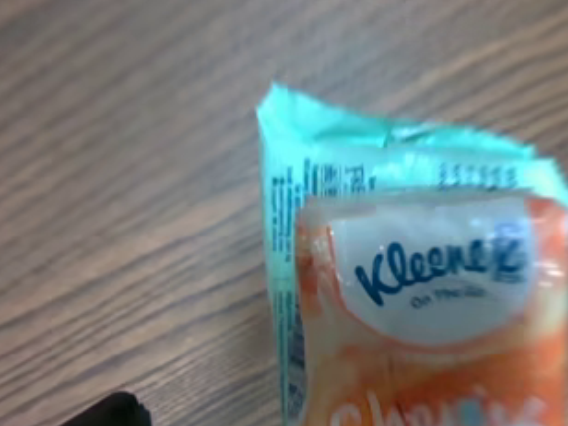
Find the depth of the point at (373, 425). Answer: That's 11.0 centimetres.
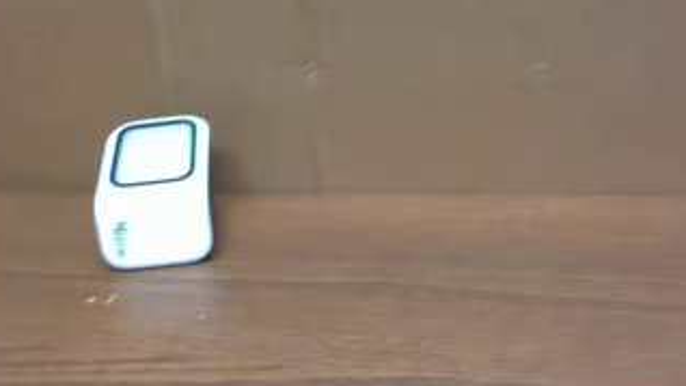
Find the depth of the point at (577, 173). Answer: That's 60.9 centimetres.
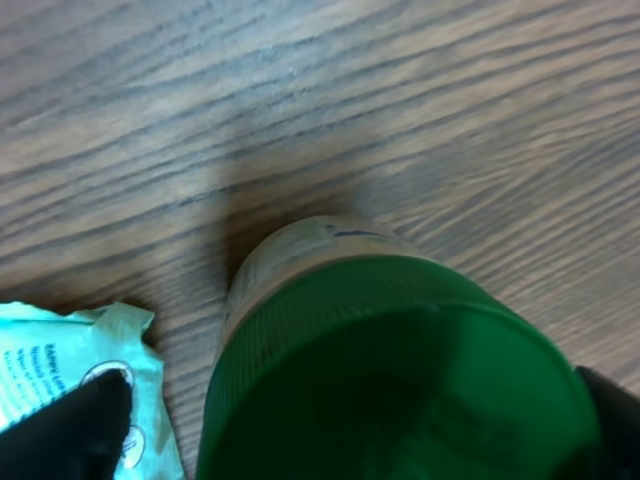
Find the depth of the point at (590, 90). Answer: That's 14.4 centimetres.
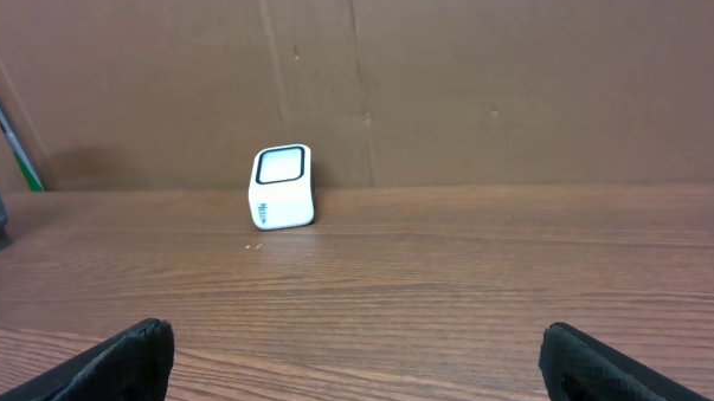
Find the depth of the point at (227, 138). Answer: That's 70.1 centimetres.
